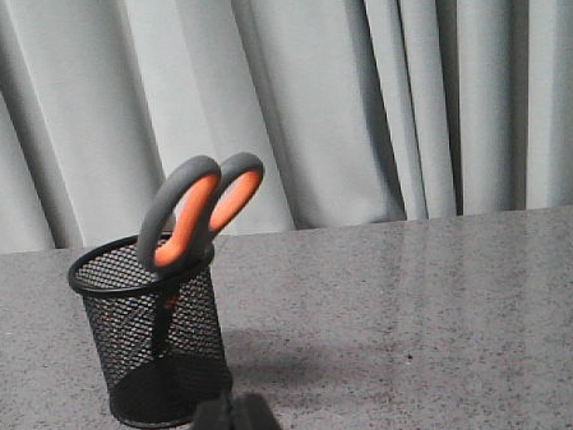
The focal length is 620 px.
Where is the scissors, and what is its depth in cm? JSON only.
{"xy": [204, 180], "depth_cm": 29.4}
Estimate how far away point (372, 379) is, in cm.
38.9
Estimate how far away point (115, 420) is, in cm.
39.5
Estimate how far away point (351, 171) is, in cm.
66.1
